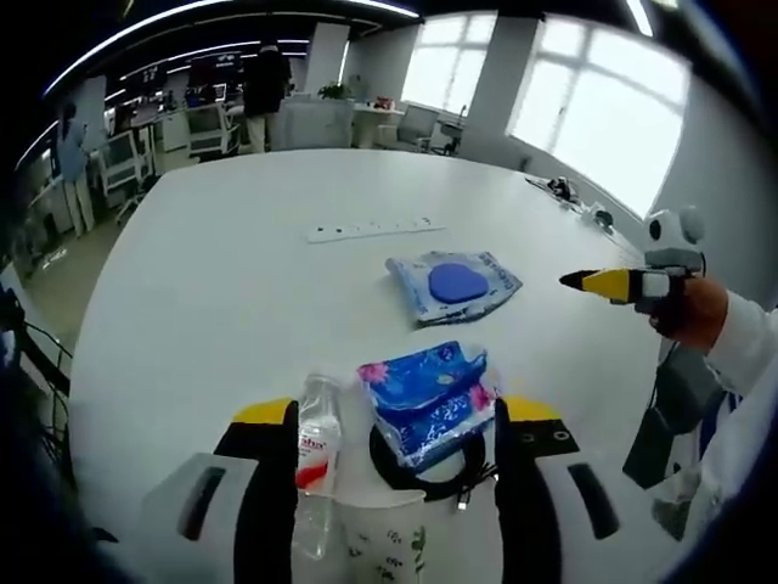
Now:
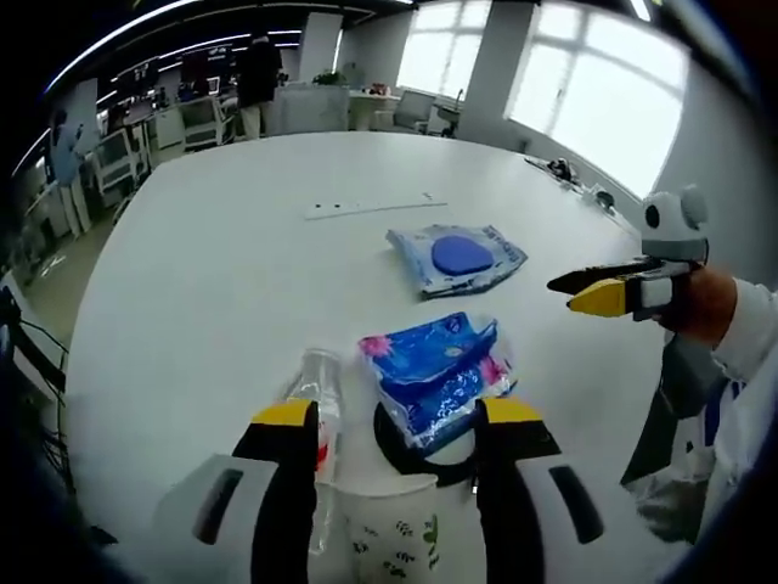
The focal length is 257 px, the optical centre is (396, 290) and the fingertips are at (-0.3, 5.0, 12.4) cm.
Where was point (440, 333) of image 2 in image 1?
[433, 362]
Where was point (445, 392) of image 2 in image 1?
[436, 416]
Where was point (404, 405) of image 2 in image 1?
[397, 427]
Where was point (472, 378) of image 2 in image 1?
[461, 404]
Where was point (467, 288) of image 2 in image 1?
[460, 317]
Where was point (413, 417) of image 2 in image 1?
[406, 439]
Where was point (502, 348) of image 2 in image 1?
[492, 376]
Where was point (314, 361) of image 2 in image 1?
[315, 387]
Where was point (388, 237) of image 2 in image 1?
[387, 265]
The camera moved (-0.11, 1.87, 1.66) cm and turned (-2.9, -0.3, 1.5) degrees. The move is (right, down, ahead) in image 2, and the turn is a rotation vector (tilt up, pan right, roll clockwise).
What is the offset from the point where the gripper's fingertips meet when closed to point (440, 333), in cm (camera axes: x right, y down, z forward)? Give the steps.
Match in image 1: (433, 362)
Lens distortion: too large to triangulate
Estimated depth ~ 26.2 cm
Right of the camera ~ 4.6 cm
Down from the camera ~ 4.6 cm
Offset = (right, down, depth) - fingertips = (4.6, 4.6, 26.2) - (-0.3, 5.0, 12.4) = (4.9, -0.4, 13.8) cm
Would the fingertips close on that exact spot? no
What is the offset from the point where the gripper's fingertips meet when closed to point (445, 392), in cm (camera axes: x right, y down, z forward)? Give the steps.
Match in image 1: (436, 416)
Lens distortion: small
Without the rotation = (436, 416) rotated by (2.9, 0.3, -1.5) degrees = (439, 399)
Parallax in y = 399 - 392 = 7 px, too small to triangulate
Estimated depth ~ 20.4 cm
Right of the camera ~ 4.2 cm
Down from the camera ~ 8.7 cm
Offset = (right, down, depth) - fingertips = (4.2, 8.7, 20.4) - (-0.3, 5.0, 12.4) = (4.5, 3.7, 8.0) cm
Would the fingertips close on that exact spot? no
